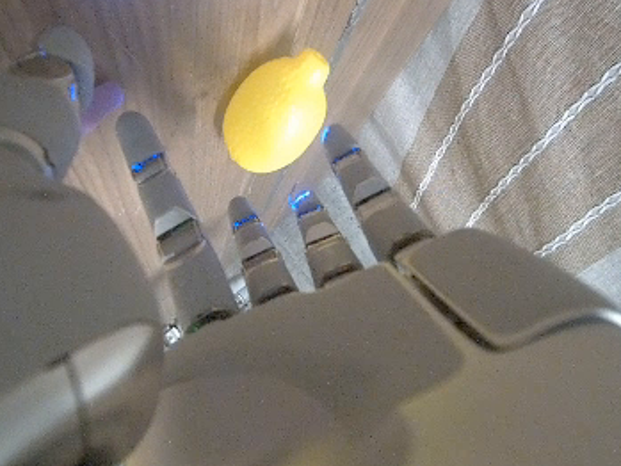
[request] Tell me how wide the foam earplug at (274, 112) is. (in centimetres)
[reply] Approximately 5.4 centimetres.
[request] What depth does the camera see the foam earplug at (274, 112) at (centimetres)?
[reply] Approximately 23.1 centimetres.
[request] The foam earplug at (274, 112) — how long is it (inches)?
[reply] Approximately 3.2 inches.
